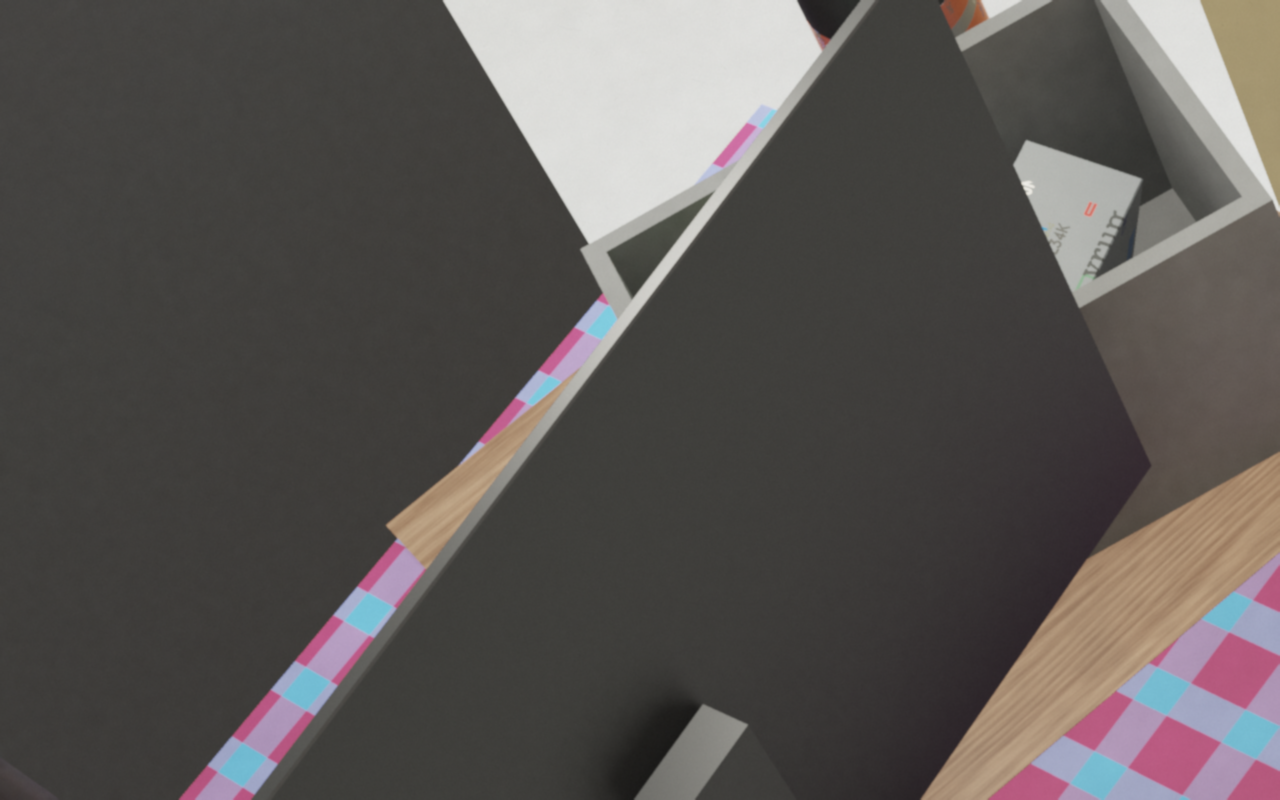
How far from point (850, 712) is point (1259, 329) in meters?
0.32

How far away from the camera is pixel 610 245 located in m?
1.96

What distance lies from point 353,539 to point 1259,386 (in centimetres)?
83.8

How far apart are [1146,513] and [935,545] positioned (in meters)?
0.25

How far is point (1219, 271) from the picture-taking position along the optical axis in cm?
184.3

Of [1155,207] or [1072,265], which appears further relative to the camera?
[1155,207]

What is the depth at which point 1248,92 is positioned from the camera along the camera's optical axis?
2.59 metres

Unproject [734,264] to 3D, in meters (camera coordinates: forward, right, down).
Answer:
(1.553, 0.038, -0.054)

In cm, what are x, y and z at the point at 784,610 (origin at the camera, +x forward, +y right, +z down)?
(165.3, 6.2, 9.0)

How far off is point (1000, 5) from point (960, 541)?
1669 millimetres

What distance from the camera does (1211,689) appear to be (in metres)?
1.88

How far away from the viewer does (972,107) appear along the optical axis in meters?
1.65

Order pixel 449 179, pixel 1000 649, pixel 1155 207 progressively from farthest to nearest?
pixel 449 179 > pixel 1155 207 > pixel 1000 649

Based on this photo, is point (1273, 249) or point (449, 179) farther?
point (449, 179)

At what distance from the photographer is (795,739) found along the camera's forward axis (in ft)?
5.54

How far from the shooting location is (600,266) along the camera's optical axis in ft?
6.42

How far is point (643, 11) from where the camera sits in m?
3.51

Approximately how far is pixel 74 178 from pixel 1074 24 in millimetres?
645

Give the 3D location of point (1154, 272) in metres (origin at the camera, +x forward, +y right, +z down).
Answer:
(1.827, 0.243, -0.060)

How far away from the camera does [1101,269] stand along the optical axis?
1.91m

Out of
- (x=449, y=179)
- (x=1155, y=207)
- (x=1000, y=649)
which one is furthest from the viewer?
(x=449, y=179)

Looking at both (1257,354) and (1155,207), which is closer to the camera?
(1257,354)

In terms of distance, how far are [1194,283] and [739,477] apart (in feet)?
1.12
